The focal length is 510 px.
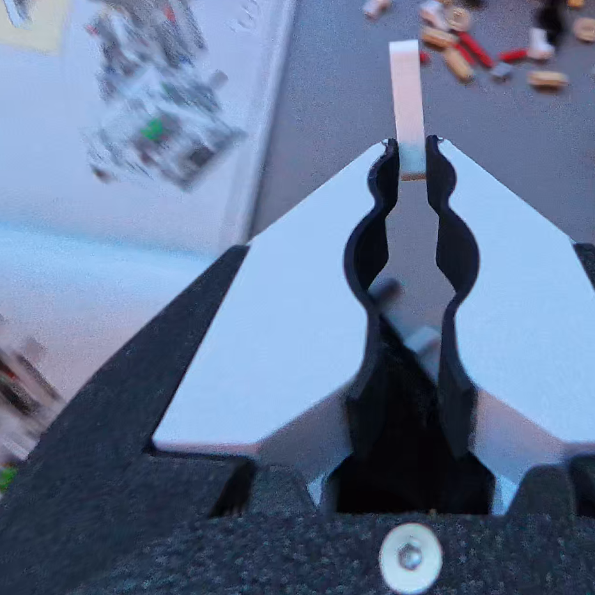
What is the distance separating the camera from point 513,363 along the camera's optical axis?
0.236 ft

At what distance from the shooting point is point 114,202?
0.259m

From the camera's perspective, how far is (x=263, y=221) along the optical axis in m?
0.261

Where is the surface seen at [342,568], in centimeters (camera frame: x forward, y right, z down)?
(5.5, 0.5, 2.5)

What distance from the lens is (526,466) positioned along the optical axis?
0.069 meters

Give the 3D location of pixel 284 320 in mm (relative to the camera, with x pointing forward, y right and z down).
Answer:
(85, -1, 2)

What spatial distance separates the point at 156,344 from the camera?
86 mm

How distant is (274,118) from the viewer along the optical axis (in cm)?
25.4

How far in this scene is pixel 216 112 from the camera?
25.2 cm

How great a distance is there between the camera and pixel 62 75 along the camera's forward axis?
0.253m

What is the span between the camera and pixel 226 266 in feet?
0.317

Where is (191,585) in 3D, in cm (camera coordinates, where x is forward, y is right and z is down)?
(5.7, -0.8, 2.5)
